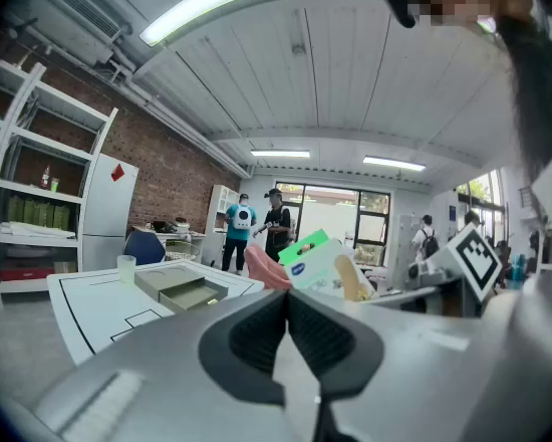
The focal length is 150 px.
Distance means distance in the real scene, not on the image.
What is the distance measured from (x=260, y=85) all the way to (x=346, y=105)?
49.43 inches

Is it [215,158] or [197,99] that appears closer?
[197,99]

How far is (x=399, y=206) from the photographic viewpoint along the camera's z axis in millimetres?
3842

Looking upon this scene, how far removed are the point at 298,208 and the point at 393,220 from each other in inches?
116.30

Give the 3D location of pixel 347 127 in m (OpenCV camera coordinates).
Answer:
(1.226, -1.616, 2.169)

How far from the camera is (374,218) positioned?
4.188 metres

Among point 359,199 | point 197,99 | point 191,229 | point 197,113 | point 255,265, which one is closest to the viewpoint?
point 255,265

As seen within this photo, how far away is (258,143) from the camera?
3246mm

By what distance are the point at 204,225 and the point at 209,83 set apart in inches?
118.18

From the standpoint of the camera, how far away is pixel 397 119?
1.599m

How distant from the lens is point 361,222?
4.279 m

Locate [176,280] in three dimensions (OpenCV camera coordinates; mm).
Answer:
(-390, 235, 515)

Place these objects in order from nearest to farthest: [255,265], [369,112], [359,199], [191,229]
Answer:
[255,265] → [369,112] → [191,229] → [359,199]

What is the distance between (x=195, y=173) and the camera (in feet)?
10.060

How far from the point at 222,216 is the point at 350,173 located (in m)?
3.897

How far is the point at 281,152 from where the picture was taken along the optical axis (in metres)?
2.740

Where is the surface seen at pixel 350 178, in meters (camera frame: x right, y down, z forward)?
(2.230, -1.271, 4.103)

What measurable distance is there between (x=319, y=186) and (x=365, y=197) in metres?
1.514

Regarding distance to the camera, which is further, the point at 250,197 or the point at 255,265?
the point at 250,197

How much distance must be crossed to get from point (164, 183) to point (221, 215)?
1660 mm

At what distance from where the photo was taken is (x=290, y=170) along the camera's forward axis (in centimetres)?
448.4

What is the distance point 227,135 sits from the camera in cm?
289.8

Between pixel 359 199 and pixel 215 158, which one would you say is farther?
pixel 359 199
